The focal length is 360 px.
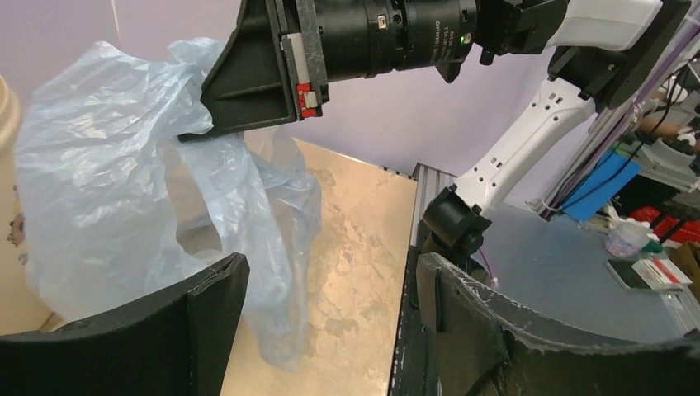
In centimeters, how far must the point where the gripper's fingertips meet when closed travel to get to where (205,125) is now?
13.7

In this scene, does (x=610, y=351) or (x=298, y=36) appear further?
(x=298, y=36)

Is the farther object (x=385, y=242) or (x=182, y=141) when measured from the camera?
(x=385, y=242)

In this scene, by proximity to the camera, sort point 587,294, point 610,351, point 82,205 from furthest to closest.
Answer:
point 587,294, point 82,205, point 610,351

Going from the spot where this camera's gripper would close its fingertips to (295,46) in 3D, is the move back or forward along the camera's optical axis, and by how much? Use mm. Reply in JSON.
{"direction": "forward", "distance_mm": 56}

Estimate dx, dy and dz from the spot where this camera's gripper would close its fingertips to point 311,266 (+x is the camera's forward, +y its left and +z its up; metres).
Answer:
(0.390, 0.058, -0.074)

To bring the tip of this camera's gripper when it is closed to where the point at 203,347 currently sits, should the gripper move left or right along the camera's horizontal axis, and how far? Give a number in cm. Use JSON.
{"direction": "left", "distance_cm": 3.7}

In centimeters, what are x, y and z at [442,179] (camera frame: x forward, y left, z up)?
(80.8, -19.8, 5.0)

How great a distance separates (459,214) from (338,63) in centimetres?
32.3

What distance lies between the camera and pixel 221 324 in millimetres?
118

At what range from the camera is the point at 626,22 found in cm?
34.7

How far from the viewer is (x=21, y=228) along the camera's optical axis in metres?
0.30

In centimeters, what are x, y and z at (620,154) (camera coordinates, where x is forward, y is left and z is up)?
(71.5, -54.0, 9.5)

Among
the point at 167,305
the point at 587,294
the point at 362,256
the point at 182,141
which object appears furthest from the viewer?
the point at 587,294

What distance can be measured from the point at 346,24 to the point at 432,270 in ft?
0.51

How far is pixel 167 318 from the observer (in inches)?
3.34

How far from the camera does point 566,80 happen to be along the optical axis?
43.8cm

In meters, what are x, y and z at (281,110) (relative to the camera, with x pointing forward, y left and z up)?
(0.230, 0.048, 0.059)

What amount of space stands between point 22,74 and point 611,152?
3.654 ft

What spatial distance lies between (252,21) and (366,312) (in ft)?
1.32

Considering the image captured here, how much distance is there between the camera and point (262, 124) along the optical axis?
23.0cm

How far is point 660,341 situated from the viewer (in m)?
0.60

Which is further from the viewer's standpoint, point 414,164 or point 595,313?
point 414,164

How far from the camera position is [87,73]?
198mm

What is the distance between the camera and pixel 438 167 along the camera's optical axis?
82.5 centimetres

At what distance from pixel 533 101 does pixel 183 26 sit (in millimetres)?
708

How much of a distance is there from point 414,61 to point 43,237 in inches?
9.43
